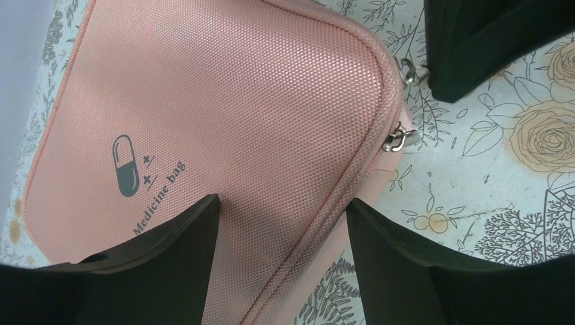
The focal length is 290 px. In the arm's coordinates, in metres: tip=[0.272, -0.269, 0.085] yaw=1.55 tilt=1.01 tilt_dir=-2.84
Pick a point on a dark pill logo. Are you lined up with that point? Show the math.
Dark pill logo: at (123, 149)
Spot straight below the gripper: (284, 202)
Offset right in the image ≈ -0.099 m
Offset up in the image ≈ 0.030 m
Image right, in the arm's axes = (cos(yaw), sin(yaw)) = (cos(1.55), sin(1.55)) = (0.021, 1.000)
Image up, in the arm's axes = (-sin(yaw), cos(yaw)) = (-1.000, 0.021)
Move = offset right · image right + offset up · image up = -0.099 · (0.021, 1.000) + 0.030 · (-1.000, 0.021) = (-0.032, -0.098) m
Target = tip + move = (0.272, -0.269) + (-0.032, -0.098) = (0.240, -0.367) m
Distance to move = √((-0.032)² + (-0.098)²) = 0.103 m
Lined up (within 0.02 m)? 0.103 ≥ 0.02, so no
